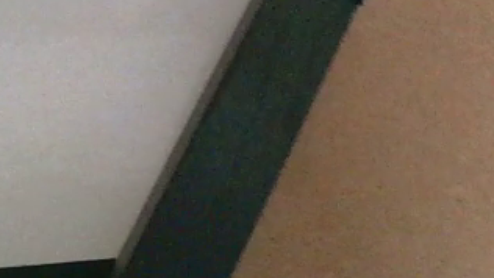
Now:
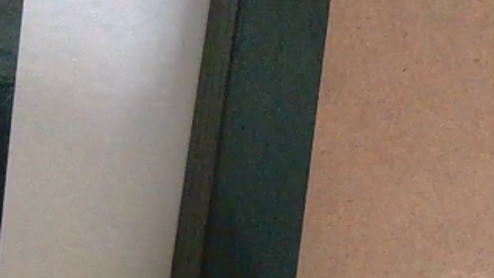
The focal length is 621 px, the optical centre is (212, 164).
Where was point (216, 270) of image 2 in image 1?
moved
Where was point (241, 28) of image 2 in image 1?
moved
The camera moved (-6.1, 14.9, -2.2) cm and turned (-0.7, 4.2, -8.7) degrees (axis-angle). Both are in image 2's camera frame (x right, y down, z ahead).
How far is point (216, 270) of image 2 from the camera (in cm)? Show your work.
Match in image 1: it moved, so can't triangulate
Depth ≈ 8.9 cm
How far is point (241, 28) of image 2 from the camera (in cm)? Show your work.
Match in image 1: it moved, so can't triangulate
Depth ≈ 9.1 cm
